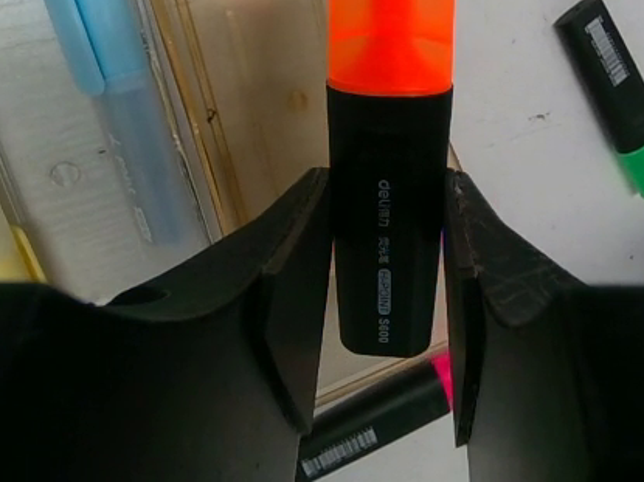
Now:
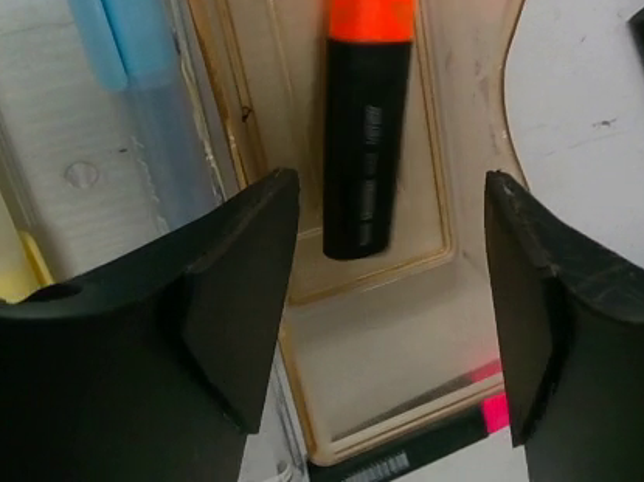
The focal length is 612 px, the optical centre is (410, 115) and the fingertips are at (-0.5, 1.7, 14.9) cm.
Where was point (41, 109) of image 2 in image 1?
[28, 115]
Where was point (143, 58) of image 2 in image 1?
[118, 66]
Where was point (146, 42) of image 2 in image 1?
[121, 53]
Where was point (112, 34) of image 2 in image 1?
[91, 47]
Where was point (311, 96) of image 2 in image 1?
[269, 98]
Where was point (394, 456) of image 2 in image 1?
[363, 432]
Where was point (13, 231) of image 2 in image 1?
[5, 226]
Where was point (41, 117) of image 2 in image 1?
[28, 122]
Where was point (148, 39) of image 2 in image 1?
[122, 50]
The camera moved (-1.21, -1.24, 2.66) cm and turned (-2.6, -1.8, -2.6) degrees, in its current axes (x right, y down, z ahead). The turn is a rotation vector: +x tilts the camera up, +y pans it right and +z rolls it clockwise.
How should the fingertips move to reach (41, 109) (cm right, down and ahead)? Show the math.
In image 1: (28, 115)
Lens distortion: small
With the camera's turn undone = (28, 115) rotated by (2.6, 1.8, 2.6) degrees = (55, 71)
Shift in y = 71 - 109 = -38 px
Pixels from centre = 71 - 115 = -44 px
Depth = (focal length * move down - pixels from centre * move ahead) / shift = (612 * (-1.24) - (-44) * 2.66) / (-38) = (-758.88 - (-117.04)) / (-38) = -641.84 / (-38) = 16.9 cm
Right of the camera = (x - centre x) * depth / focal length = (41 - 410) * 16.9 / 612 = -10.2 cm
Down from the camera = (y - centre y) * depth / focal length = (109 - 115) * 16.9 / 612 = -0.2 cm
From the fingertips = (right, down, depth) - fingertips = (-10.2, -0.2, 16.9) - (-0.5, 1.7, 14.9) = (-9.7, -1.9, 2.0) cm
Would the fingertips close on that exact spot? no
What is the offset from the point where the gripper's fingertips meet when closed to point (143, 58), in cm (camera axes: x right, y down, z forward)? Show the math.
In image 1: (118, 66)
Lens distortion: small
With the camera's turn undone = (118, 66) rotated by (2.6, 1.8, 2.6) degrees = (143, 26)
Shift in y = 26 - 58 = -32 px
Pixels from centre = 26 - 115 = -89 px
Depth = (focal length * move down - pixels from centre * move ahead) / shift = (612 * (-1.24) - (-89) * 2.66) / (-32) = (-758.88 - (-236.74)) / (-32) = -522.14 / (-32) = 16.3 cm
Right of the camera = (x - centre x) * depth / focal length = (143 - 410) * 16.3 / 612 = -7.1 cm
Down from the camera = (y - centre y) * depth / focal length = (58 - 115) * 16.3 / 612 = -1.5 cm
From the fingertips = (right, down, depth) - fingertips = (-7.1, -1.5, 16.3) - (-0.5, 1.7, 14.9) = (-6.6, -3.2, 1.4) cm
Would the fingertips close on that exact spot? no
